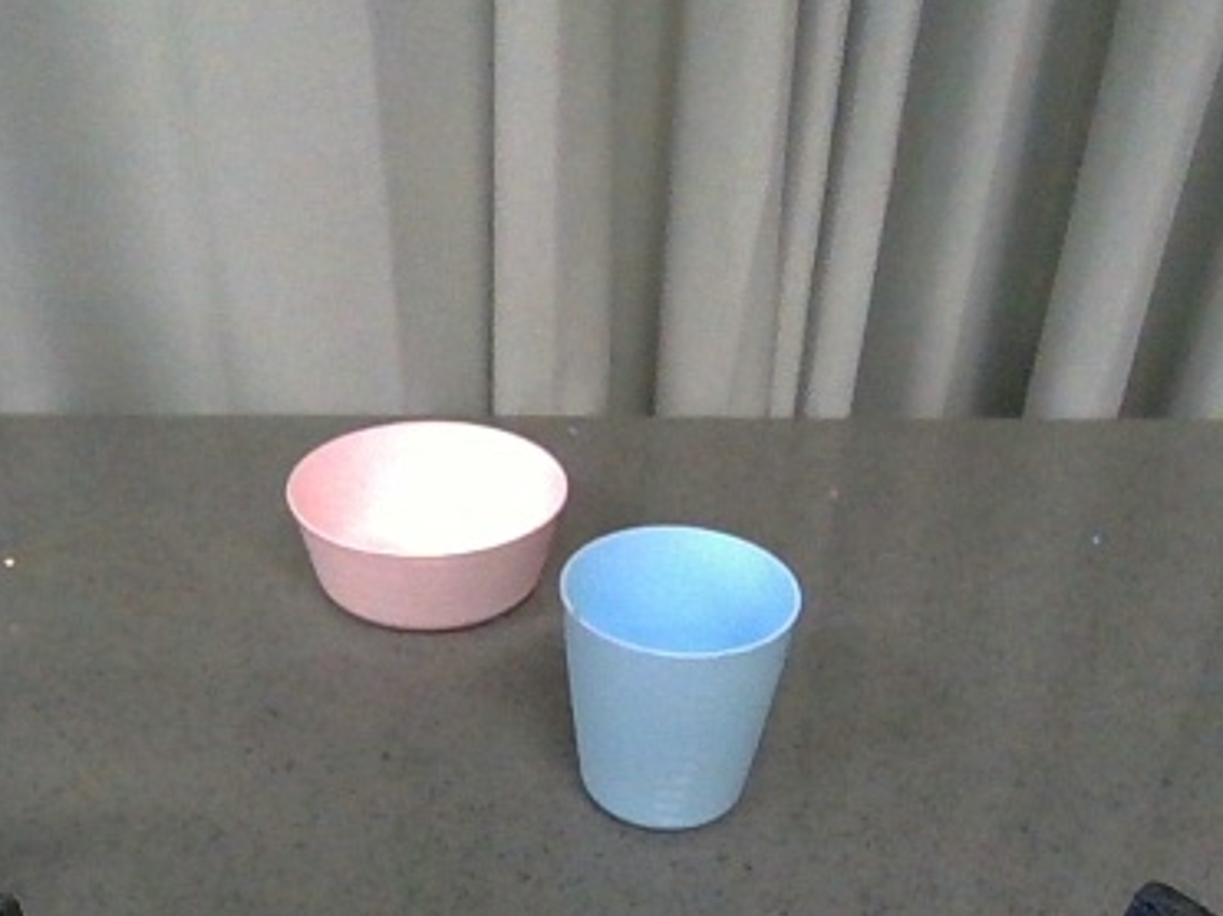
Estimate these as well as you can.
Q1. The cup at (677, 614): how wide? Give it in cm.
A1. 6.5 cm

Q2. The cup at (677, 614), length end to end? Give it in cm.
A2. 10.4 cm

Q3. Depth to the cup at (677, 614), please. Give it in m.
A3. 0.462 m

